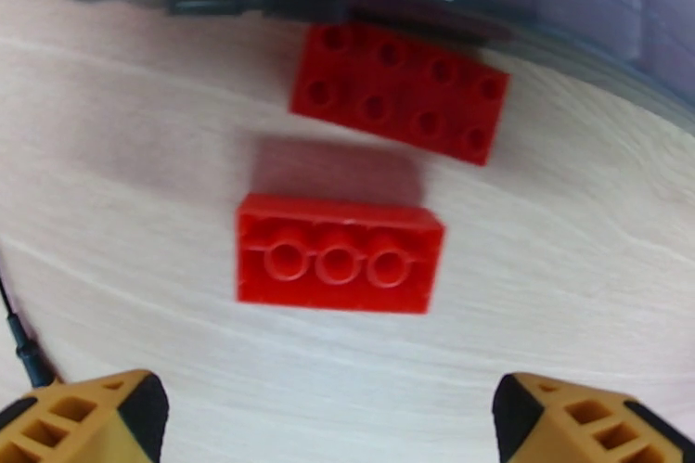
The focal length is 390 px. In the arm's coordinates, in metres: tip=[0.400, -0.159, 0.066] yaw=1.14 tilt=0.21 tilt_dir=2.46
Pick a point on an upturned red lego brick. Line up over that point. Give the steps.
Upturned red lego brick: pixel (338, 257)
Spot straight below the gripper: (323, 293)
Offset right in the image ~ 0.004 m
Offset up in the image ~ 0.023 m
Image right, in the arm's axes = (cos(yaw), sin(yaw)) = (cos(1.14), sin(1.14)) = (0.418, 0.909)
Image up, in the arm's axes = (-sin(yaw), cos(yaw)) = (-0.909, 0.418)
Move = offset right * image right + offset up * image up = 0.004 * (0.418, 0.909) + 0.023 * (-0.909, 0.418) = (-0.019, 0.013) m
Goal = tip + move = (0.400, -0.159) + (-0.019, 0.013) = (0.381, -0.146) m
Length of the move = sqrt((-0.019)**2 + 0.013**2) = 0.023 m
Lined up before moving (within 0.02 m)? 0.023 >= 0.02, so no
